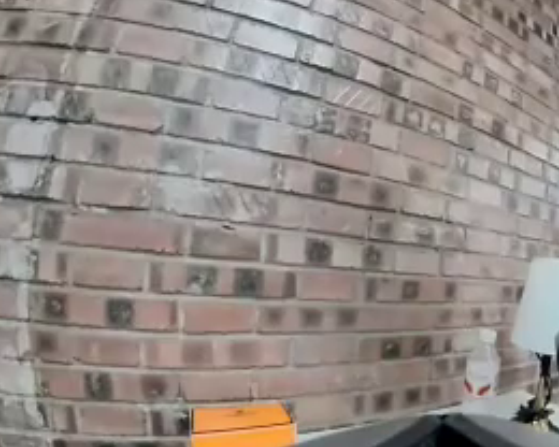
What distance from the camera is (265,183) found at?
583 mm

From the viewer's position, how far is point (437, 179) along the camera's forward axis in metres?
0.640

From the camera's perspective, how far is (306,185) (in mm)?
593

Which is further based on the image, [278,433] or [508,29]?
[508,29]

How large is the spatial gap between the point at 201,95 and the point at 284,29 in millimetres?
204

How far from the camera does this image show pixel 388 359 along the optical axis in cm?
58.3

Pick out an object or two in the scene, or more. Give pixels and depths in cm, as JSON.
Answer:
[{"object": "small orange box", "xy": [241, 435], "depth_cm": 44.4}, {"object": "white lamp", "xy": [553, 306], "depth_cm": 40.7}, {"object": "bottle", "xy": [484, 366], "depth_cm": 49.3}]

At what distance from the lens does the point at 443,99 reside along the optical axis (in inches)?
26.15

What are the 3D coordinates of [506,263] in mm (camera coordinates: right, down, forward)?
(544, 93, 657)

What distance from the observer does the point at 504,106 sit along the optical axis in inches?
27.57

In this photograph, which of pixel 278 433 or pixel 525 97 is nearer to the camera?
pixel 278 433

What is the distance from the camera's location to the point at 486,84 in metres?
0.694

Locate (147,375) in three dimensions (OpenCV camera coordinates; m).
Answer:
(-0.224, 0.228, 0.520)

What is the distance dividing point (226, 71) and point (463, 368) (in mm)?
775

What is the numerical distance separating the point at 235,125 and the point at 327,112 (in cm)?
16.8

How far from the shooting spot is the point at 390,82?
640 mm

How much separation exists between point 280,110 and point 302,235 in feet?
0.737
